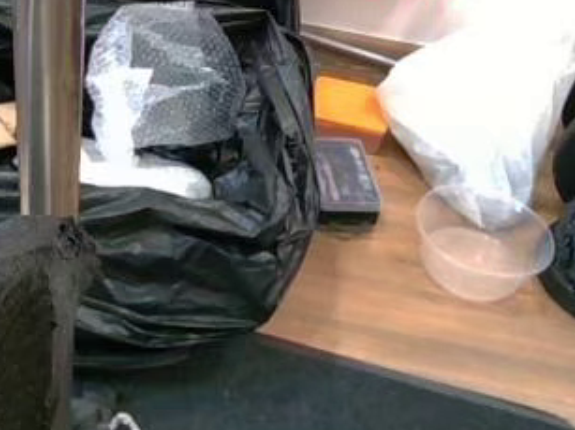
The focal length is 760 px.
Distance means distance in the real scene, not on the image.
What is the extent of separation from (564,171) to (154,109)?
54.9 cm

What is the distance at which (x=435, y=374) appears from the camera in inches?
32.83

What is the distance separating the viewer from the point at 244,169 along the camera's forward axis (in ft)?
2.479

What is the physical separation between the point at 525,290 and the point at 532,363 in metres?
0.112

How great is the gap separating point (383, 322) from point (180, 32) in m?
0.393

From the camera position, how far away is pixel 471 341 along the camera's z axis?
2.886ft

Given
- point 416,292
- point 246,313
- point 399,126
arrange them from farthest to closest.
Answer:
point 399,126
point 416,292
point 246,313

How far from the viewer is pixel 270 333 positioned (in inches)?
32.96

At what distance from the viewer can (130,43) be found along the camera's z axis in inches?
28.92

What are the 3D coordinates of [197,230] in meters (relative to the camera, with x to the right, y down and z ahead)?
(-0.078, 0.013, 0.653)

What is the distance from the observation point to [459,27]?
1.213 m

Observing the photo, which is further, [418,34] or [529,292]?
[418,34]

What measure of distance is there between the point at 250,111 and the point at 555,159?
451 mm

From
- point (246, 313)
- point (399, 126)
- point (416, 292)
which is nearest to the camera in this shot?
point (246, 313)

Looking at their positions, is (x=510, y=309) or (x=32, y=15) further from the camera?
(x=510, y=309)

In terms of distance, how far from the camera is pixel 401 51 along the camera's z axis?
124.6 cm

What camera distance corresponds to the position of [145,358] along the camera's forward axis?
718mm

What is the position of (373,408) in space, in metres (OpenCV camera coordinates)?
(0.084, 0.192, 0.787)

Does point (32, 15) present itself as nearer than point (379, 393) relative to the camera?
Yes

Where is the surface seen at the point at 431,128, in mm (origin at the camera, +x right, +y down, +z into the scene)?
(193, -119, 1040)

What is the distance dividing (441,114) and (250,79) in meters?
0.358

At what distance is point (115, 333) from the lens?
680mm

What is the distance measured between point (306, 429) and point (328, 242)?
0.896 ft
